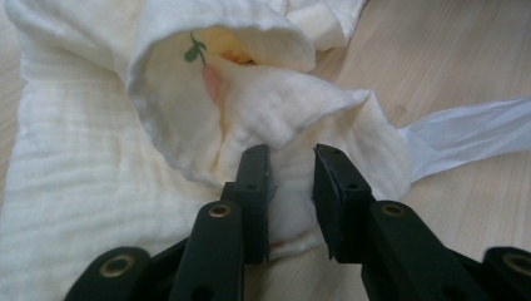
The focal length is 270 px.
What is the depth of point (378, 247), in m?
0.061
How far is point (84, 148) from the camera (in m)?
0.096
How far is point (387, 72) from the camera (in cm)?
14.8
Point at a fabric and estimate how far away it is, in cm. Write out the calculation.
Position in the image: (115, 99)
Endpoints: (14, 150), (406, 150)
Apparent size = 406 - 14 = 392 px
Physical size ≈ 15.8 cm
Depth = focal length × physical size / apparent size = 270 × 15.8 / 392 = 10.9 cm
